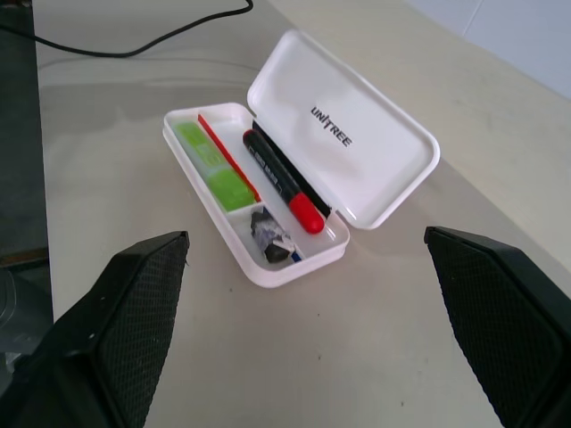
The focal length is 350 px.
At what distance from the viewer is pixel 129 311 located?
2.54 inches

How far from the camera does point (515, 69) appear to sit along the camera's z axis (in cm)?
65.1

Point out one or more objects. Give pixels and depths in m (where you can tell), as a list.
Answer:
- case (348, 134): 0.287 m
- black cable (132, 53)

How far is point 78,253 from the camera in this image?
0.234 metres

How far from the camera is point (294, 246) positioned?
0.246m

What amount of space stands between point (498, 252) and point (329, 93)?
0.255 metres

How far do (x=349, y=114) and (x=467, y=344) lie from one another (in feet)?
0.776

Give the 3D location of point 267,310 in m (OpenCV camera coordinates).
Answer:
(-0.009, 0.064, 0.231)

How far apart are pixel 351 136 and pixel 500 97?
40.6 cm

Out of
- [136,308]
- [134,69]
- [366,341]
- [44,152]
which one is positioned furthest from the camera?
[134,69]

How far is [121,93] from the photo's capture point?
1.199 feet

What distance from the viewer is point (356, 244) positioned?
284 mm

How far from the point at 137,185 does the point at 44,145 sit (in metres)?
0.093

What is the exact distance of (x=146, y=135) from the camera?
0.328 m

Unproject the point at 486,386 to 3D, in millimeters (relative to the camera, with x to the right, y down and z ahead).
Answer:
(43, 36, 72)

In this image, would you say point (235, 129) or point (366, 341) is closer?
point (366, 341)

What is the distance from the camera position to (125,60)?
1.340 feet

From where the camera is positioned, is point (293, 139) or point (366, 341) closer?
point (366, 341)
